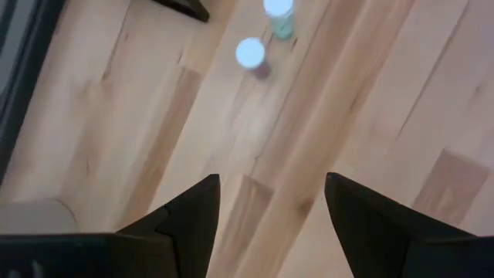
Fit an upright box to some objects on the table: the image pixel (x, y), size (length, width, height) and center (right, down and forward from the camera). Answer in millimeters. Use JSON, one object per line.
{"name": "small white-capped bottle", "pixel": [250, 52], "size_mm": [26, 26, 62], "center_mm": [10, -77, 252]}

